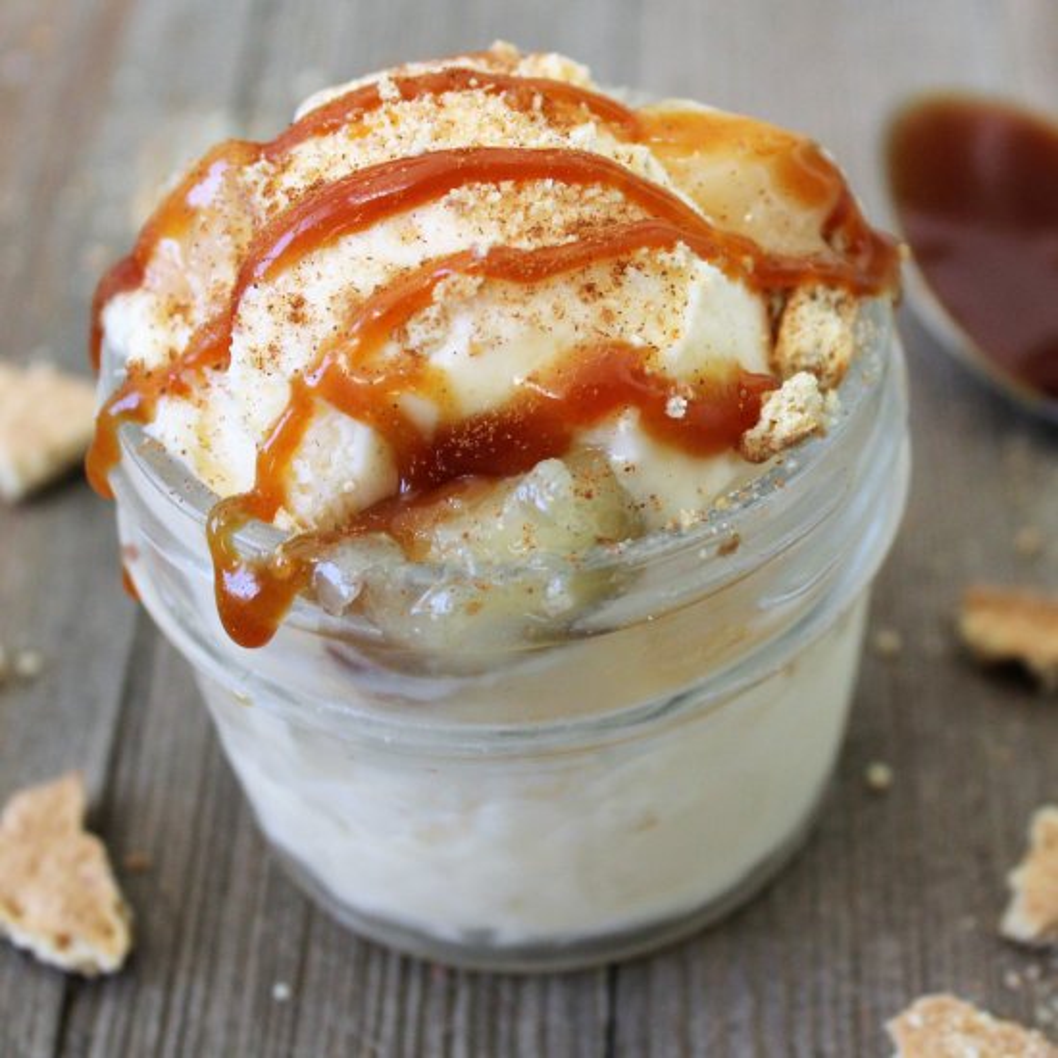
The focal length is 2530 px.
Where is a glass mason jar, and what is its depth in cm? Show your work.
Location: (560, 712)
Edges: (243, 776), (860, 637)
Apparent size = √((860 - 243)² + (776 - 637)²) = 632 px
Real size ≈ 5.9 cm
Distance from the camera = focal length · real size / apparent size = 2530 · 5.9 / 632 = 23.6 cm
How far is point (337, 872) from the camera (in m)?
0.255
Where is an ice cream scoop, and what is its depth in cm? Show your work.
Location: (481, 312)
Edges: (95, 347), (891, 243)
Apparent size = √((891 - 95)² + (347 - 243)²) = 803 px
Real size ≈ 7.0 cm
Distance from the camera = focal length · real size / apparent size = 2530 · 7.0 / 803 = 22.1 cm
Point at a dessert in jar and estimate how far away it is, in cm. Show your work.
Location: (512, 491)
Edges: (443, 60), (589, 960)
Apparent size = √((589 - 443)² + (960 - 60)²) = 912 px
Real size ≈ 8.1 cm
Distance from the camera = focal length · real size / apparent size = 2530 · 8.1 / 912 = 22.5 cm
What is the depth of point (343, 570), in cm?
21.1
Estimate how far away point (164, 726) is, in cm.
28.4
